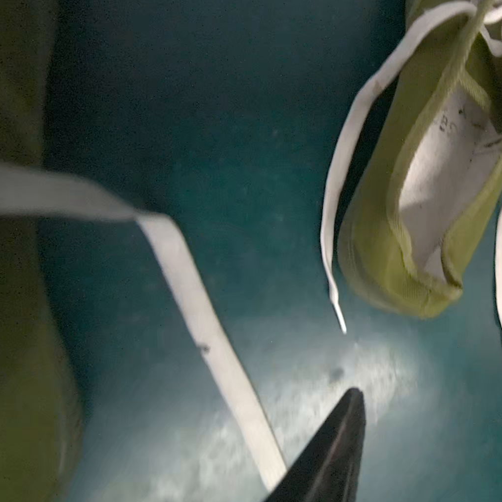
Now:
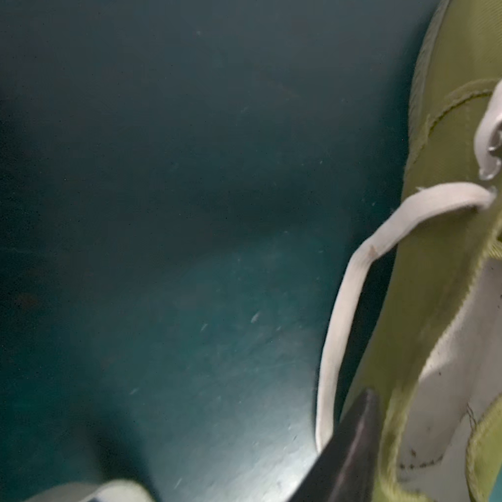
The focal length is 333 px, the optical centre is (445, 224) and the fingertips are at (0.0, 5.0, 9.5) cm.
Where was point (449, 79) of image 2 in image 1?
out of view
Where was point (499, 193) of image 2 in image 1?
[482, 8]
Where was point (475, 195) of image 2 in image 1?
[467, 7]
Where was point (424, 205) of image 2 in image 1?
[429, 21]
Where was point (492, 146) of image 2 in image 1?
out of view
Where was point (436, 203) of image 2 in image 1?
[438, 16]
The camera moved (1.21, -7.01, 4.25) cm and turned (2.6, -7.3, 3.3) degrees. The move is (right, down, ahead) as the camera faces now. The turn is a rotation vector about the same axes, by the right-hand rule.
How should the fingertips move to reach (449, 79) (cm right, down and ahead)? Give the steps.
In image 1: out of view, so can't triangulate
Estimated depth ≈ 13.4 cm
Right of the camera ≈ 0.2 cm
Down from the camera ≈ -5.5 cm
Offset = (right, down, depth) - fingertips = (0.2, -5.5, 13.4) - (0.0, 5.0, 9.5) = (0.2, -10.5, 3.9) cm
Between the fingers? no
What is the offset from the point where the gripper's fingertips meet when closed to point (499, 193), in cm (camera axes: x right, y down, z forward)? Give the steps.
In image 1: (482, 8)
Lens distortion: small, but non-square pixels can throw off triangulation
Estimated depth ≈ 9.6 cm
Right of the camera = (x - centre x) × depth / focal length = (499 - 445) × 9.6 / 333 = 1.6 cm
Down from the camera = (y - centre y) × depth / focal length = (193 - 224) × 9.6 / 333 = -0.9 cm
Offset = (right, down, depth) - fingertips = (1.6, -0.9, 9.6) - (0.0, 5.0, 9.5) = (1.6, -5.9, 0.1) cm
Between the fingers? no
